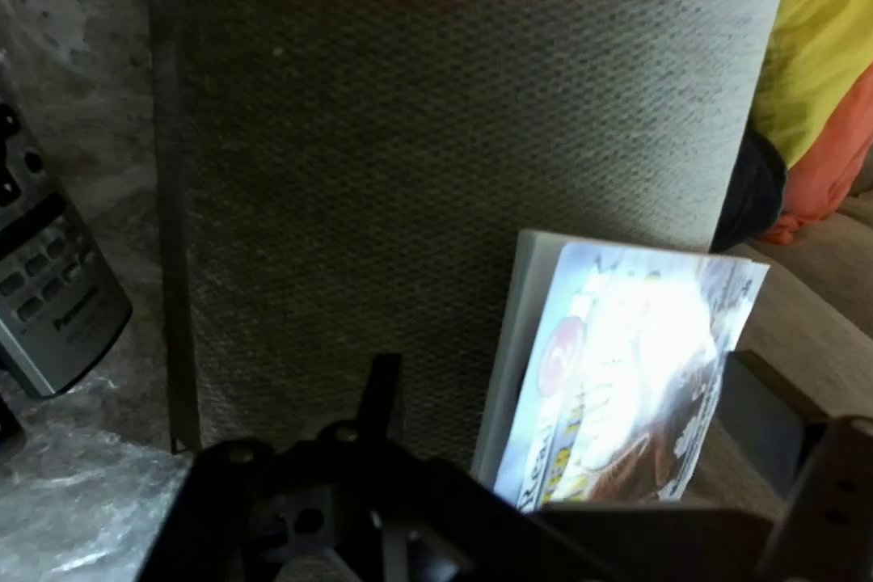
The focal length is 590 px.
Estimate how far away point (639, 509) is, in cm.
9.6
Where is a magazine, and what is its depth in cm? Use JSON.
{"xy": [621, 371], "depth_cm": 20.8}
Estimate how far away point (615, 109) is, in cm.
17.0
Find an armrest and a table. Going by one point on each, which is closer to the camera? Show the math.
Armrest: pixel (419, 162), depth ≈ 16.0 cm
Table: pixel (103, 475), depth ≈ 23.1 cm
Depths: 16.0 < 23.1
Closer: armrest
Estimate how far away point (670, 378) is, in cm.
24.9
